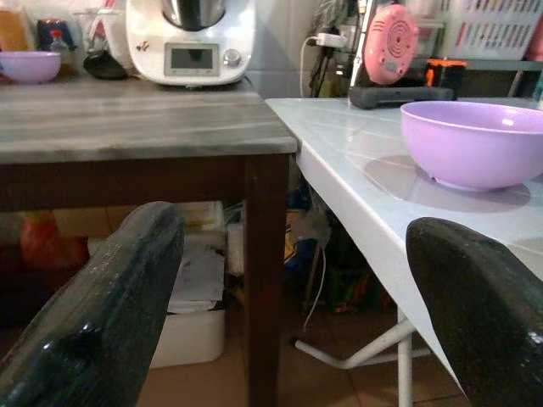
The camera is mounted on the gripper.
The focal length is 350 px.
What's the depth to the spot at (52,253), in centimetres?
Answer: 96.7 cm
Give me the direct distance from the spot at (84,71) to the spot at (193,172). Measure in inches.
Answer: 26.6 in
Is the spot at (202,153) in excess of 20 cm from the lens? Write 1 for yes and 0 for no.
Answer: 1
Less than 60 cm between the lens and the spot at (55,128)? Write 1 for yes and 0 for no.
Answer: 1
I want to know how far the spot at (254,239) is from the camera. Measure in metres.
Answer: 0.531 m
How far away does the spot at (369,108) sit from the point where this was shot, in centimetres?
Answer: 64.9 cm
